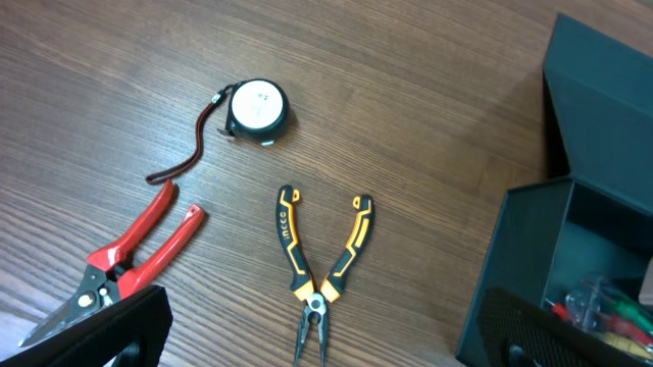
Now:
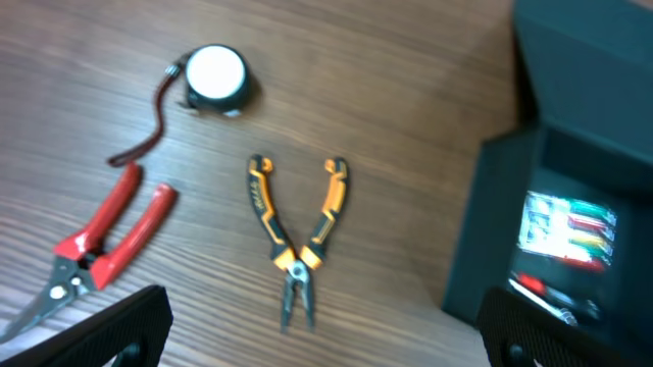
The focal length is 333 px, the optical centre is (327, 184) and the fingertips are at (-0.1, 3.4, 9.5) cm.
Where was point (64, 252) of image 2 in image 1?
[96, 262]
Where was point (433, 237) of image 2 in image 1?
[452, 281]
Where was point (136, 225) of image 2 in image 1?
[165, 243]
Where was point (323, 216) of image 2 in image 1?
[346, 251]
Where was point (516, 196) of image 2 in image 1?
[545, 243]
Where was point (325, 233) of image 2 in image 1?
[346, 268]
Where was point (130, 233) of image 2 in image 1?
[158, 250]
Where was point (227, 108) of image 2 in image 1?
[263, 138]
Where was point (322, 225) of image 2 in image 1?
[344, 260]
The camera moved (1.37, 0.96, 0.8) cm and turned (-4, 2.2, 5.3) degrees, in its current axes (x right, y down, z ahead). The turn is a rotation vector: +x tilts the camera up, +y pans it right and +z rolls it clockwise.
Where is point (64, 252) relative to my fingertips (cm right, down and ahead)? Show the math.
In image 1: (96, 262)
Lens distortion: small
Corrected for the turn = (96, 262) rotated by (4, -2.2, -5.3) degrees = (88, 261)
Shift in x = 88 - 64 = 24 px
Pixels from centre = 88 - 327 = -239 px
Depth = (focal length * move right - pixels from centre * move ahead) / shift = (333 * 1.37 - (-239) * 0.8) / 24 = (456.21 - (-191.2)) / 24 = 647.41 / 24 = 27.0 cm
Right of the camera: about -21.6 cm
Down from the camera: about 5.6 cm
Offset = (right, down, depth) - fingertips = (-21.6, 5.6, 27.0) - (-0.1, 3.4, 9.5) = (-21.5, 2.2, 17.5) cm
Between the fingers? no
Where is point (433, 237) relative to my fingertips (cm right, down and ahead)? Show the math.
In image 1: (452, 281)
Lens distortion: small, but there's too little parallax to triangulate reliably
Depth by eye: about 33.0 cm
Right of the camera = (x - centre x) * depth / focal length = (433 - 327) * 33.0 / 333 = 10.5 cm
Down from the camera = (y - centre y) * depth / focal length = (237 - 184) * 33.0 / 333 = 5.3 cm
Offset = (right, down, depth) - fingertips = (10.5, 5.3, 33.0) - (-0.1, 3.4, 9.5) = (10.6, 1.9, 23.5) cm
Between the fingers? no
